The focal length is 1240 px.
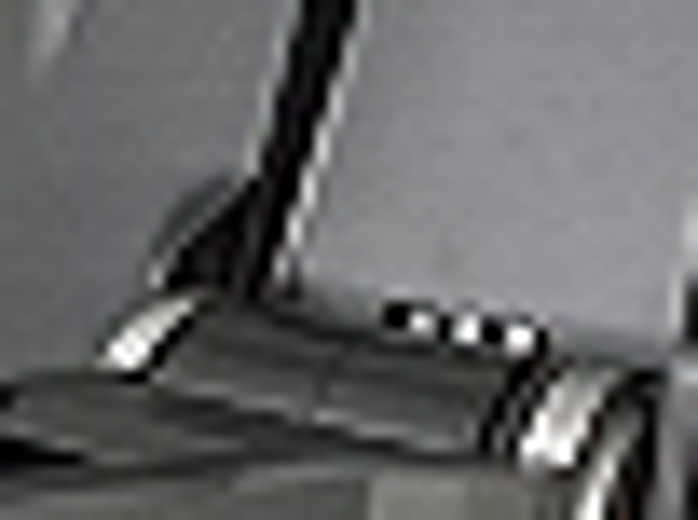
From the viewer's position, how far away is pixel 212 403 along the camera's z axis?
0.354m

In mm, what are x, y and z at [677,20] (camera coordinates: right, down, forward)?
(133, -97, 492)

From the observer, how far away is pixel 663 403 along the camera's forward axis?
379 mm

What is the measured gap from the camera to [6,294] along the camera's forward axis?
0.572 m

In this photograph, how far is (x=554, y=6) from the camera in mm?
523

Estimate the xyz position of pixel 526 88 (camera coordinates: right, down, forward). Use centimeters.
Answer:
(7.5, -7.3, 51.8)

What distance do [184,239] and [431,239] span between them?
4.02 inches

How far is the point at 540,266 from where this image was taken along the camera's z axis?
1.607 feet

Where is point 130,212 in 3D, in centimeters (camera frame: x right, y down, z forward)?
(-9.6, -2.2, 54.9)

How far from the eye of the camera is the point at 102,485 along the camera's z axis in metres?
0.211

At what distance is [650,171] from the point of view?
1.565 feet

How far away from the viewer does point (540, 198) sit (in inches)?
19.68

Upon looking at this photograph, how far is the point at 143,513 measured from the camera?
0.214 meters
